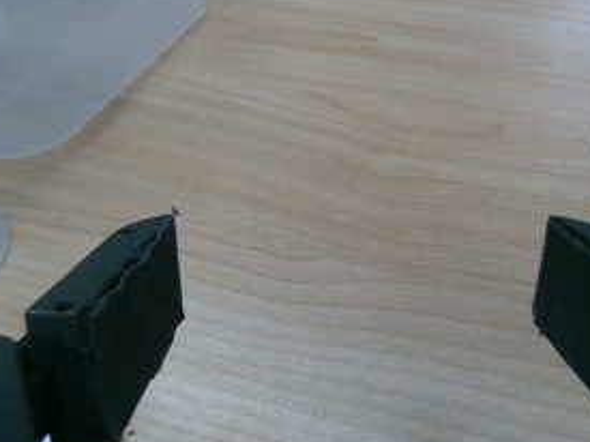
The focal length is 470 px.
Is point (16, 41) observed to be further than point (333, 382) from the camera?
Yes

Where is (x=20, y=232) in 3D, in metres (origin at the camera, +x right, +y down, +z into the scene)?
(-0.114, 0.005, 0.198)

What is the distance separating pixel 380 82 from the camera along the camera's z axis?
0.243 meters

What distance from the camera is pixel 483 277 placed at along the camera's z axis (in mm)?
173

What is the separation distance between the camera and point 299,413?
0.149 m

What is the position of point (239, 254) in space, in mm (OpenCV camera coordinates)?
(-22, 13, 185)

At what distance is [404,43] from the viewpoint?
0.263m

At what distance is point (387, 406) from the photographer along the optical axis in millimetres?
148

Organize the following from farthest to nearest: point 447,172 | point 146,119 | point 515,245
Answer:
point 146,119, point 447,172, point 515,245

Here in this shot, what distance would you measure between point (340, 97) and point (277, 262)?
0.333 feet

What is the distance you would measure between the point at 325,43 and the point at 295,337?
0.177 m

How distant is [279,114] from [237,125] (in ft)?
0.072

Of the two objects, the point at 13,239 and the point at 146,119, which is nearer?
the point at 13,239

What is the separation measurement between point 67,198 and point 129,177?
27 millimetres

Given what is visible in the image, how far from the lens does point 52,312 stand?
0.065 m

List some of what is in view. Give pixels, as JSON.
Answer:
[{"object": "box wall", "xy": [1, 50]}]

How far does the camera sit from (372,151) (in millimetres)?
214

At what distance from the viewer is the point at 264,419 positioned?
0.149 metres
